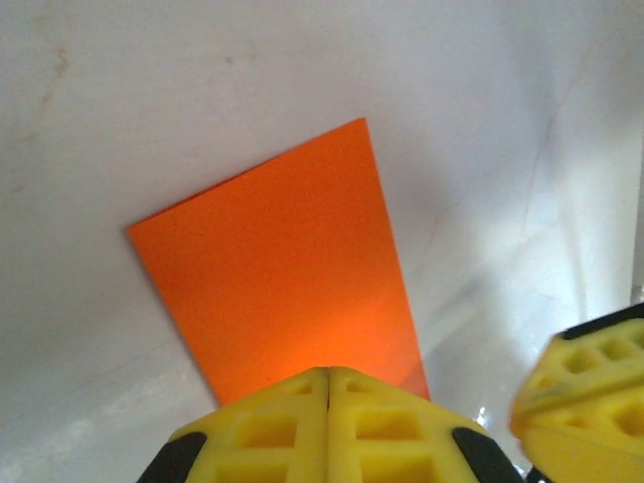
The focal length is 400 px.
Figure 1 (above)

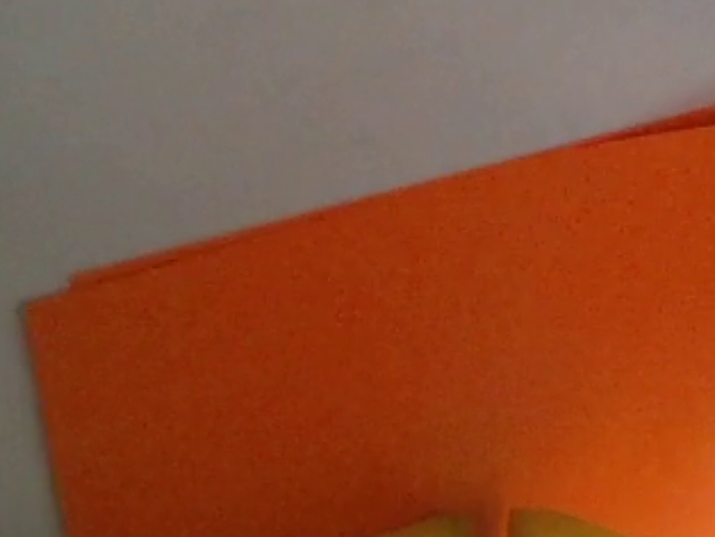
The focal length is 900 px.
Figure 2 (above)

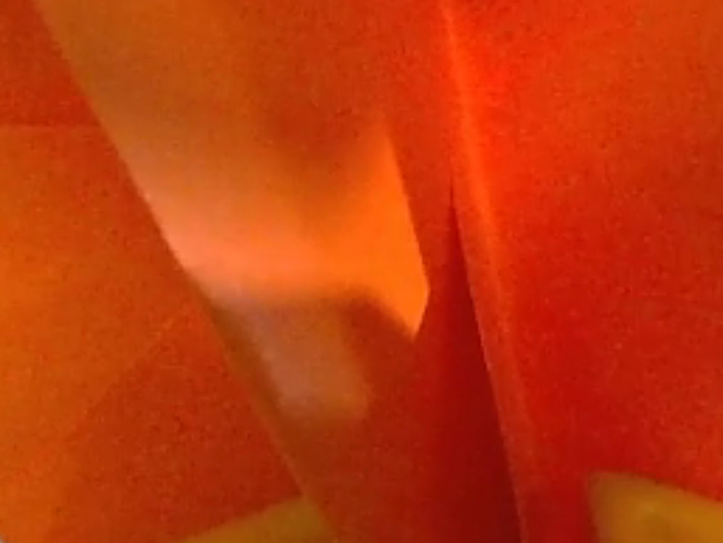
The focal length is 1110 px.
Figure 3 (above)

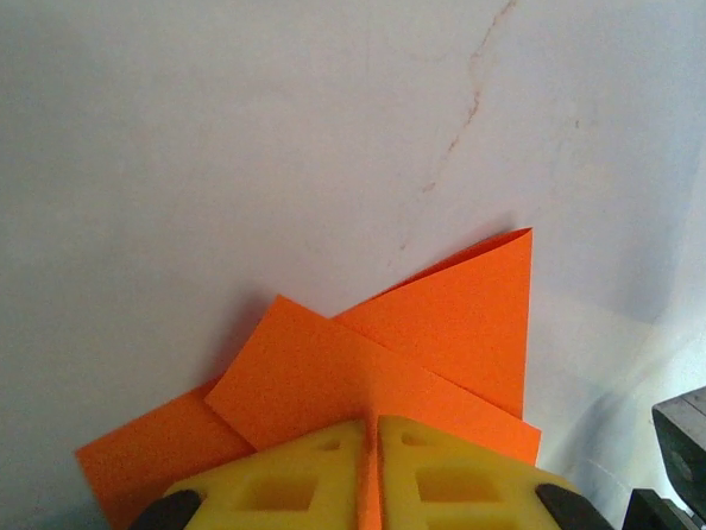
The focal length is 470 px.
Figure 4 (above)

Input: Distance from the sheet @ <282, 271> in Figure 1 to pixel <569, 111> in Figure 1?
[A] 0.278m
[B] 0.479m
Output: [A] 0.278m
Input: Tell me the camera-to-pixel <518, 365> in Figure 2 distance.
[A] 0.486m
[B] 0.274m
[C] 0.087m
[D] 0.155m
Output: [C] 0.087m
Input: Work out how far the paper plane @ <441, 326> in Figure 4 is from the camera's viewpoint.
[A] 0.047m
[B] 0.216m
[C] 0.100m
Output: [C] 0.100m
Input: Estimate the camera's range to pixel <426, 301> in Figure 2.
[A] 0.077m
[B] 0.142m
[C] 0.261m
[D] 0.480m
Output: [A] 0.077m
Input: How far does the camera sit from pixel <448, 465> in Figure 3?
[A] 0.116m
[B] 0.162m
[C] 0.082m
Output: [C] 0.082m
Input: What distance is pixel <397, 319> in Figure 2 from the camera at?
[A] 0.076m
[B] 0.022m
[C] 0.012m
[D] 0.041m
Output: [A] 0.076m
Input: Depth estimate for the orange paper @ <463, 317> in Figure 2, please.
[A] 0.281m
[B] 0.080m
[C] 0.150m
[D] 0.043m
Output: [B] 0.080m
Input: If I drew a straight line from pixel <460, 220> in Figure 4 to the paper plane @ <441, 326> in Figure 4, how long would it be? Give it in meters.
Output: 0.023m
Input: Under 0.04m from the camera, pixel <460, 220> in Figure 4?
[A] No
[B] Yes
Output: [A] No
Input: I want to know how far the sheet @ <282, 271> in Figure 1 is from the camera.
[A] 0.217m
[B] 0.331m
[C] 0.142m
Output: [C] 0.142m
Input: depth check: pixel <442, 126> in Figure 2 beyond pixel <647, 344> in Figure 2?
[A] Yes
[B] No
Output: [B] No
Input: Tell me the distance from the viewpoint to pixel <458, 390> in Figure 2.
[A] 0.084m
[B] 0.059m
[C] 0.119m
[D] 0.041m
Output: [A] 0.084m
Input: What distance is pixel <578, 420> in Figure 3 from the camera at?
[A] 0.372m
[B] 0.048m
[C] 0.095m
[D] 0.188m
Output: [C] 0.095m
